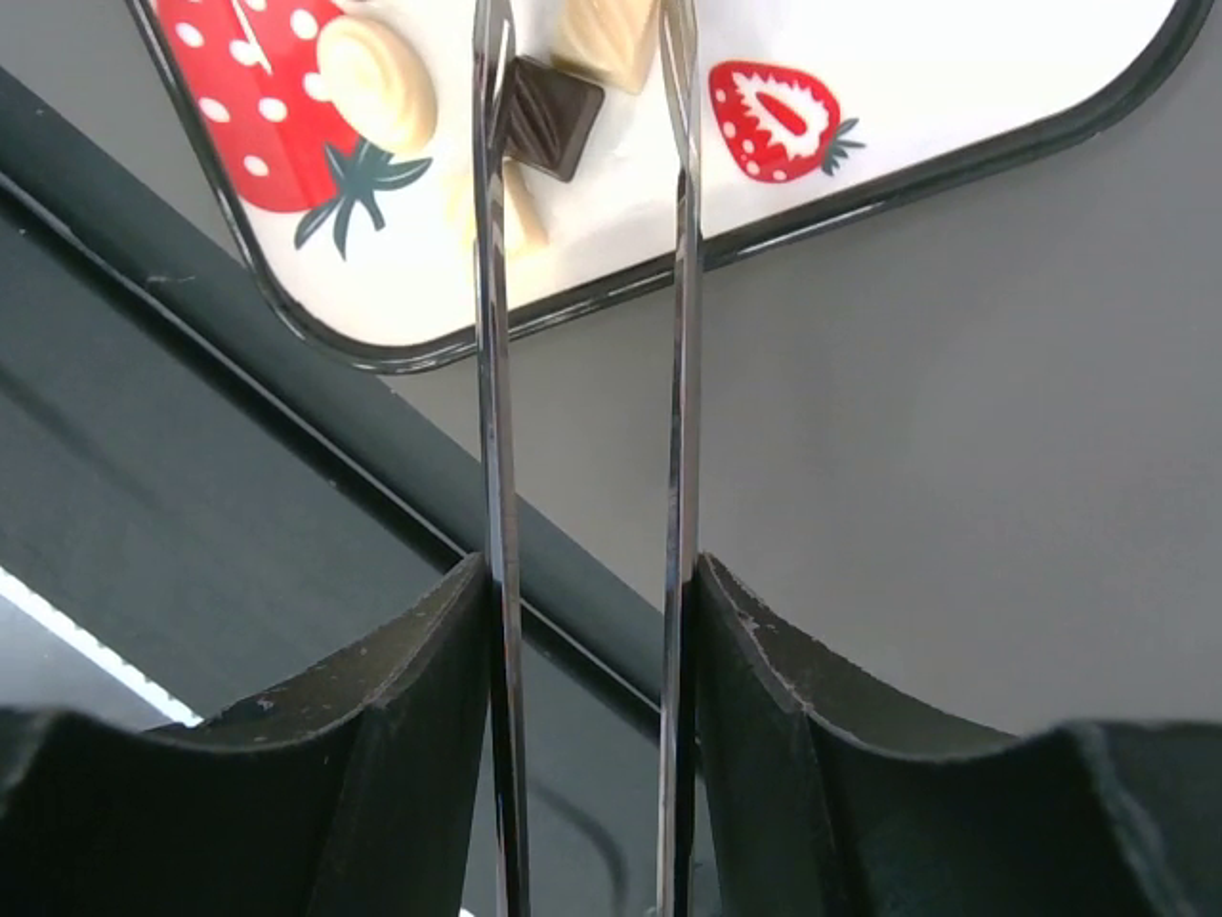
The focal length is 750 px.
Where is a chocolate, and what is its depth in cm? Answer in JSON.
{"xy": [554, 104], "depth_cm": 20.1}
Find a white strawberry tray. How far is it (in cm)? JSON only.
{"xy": [833, 100], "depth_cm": 20.1}
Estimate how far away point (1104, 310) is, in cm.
21.2
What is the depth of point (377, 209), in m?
0.22
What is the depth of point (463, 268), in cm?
22.3
